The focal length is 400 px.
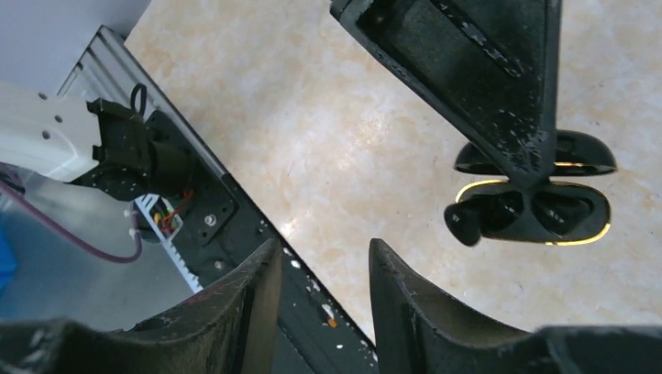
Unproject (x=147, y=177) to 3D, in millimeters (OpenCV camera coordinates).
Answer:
(-192, -10, 416)

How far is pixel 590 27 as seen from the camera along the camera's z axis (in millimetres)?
333

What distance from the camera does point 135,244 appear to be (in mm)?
527

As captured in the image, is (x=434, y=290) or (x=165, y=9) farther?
(x=165, y=9)

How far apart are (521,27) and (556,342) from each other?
0.355ft

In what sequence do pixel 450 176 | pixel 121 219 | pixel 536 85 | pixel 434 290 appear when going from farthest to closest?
pixel 121 219, pixel 450 176, pixel 536 85, pixel 434 290

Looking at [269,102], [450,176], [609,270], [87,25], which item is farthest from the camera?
[87,25]

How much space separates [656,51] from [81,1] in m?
0.705

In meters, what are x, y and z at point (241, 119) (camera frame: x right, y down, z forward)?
(-0.109, -0.082, 0.485)

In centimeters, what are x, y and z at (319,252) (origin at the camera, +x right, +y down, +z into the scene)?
(-1.2, 6.9, 41.6)

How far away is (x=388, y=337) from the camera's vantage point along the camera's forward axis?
0.309 ft

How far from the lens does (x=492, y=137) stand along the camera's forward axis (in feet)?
0.424

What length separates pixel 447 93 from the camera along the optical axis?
0.129m

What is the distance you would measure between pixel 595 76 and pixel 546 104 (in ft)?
0.877

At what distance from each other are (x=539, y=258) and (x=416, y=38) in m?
0.273

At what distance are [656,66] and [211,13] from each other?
492mm

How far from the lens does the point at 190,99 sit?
527mm

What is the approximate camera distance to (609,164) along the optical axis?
129 mm

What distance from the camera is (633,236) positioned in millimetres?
301

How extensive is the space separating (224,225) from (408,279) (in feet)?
1.299

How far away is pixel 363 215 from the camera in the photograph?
401 mm

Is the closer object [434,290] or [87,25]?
[434,290]

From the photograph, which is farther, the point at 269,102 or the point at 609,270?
the point at 269,102
